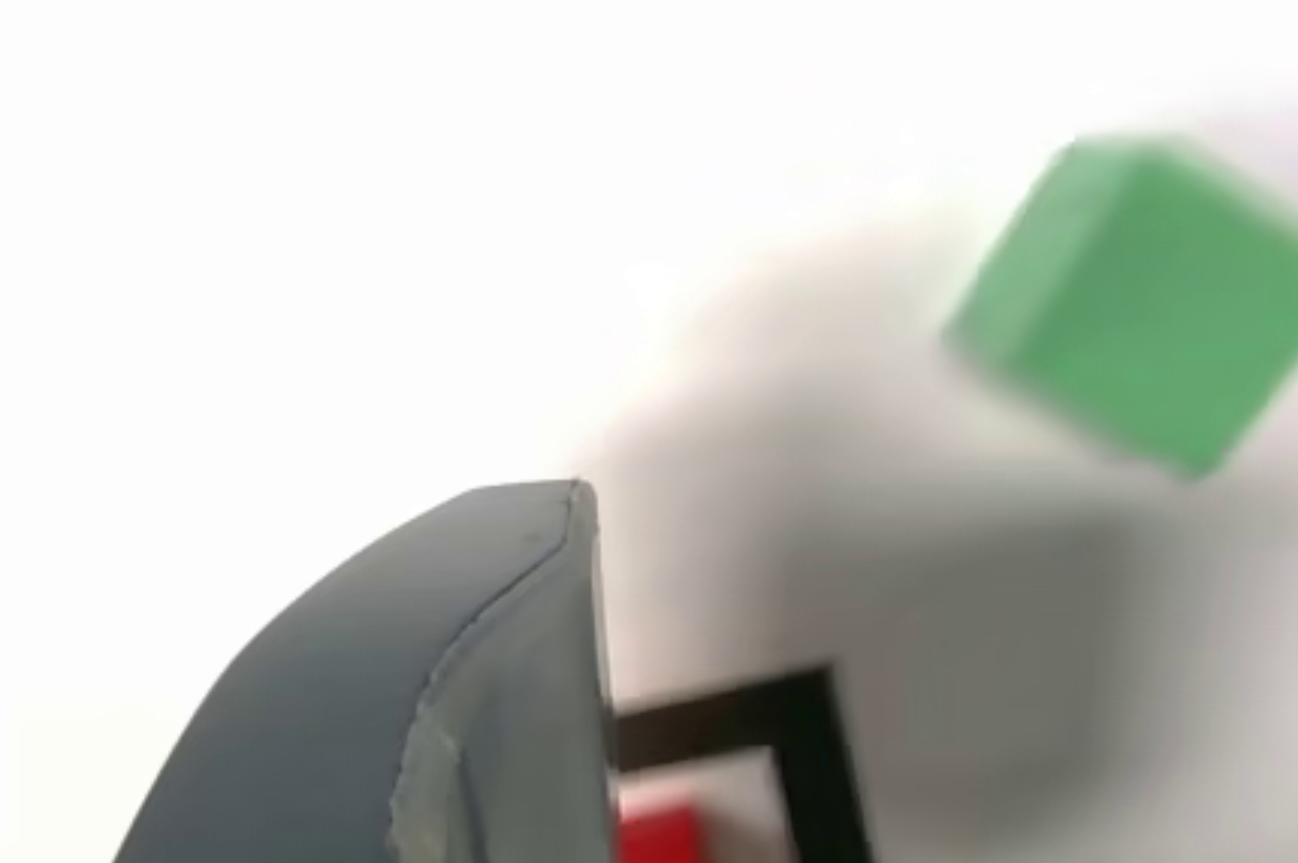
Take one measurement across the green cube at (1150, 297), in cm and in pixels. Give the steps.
True size ≈ 5.2 cm
Edges: (1019, 211), (1281, 384)
Size in the image = √((1281 − 1019)² + (384 − 211)²) = 314 px
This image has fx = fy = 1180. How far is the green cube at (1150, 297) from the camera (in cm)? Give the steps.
Depth = focal length × true size ÷ size in the image = 1180 × 5.2 ÷ 314 = 19.5 cm
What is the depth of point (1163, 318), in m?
0.18
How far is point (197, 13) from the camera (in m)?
0.21
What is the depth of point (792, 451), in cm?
23.2
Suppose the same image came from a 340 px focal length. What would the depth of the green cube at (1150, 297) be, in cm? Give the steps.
Depth = focal length × true size ÷ size in the image = 340 × 5.2 ÷ 314 = 5.6 cm
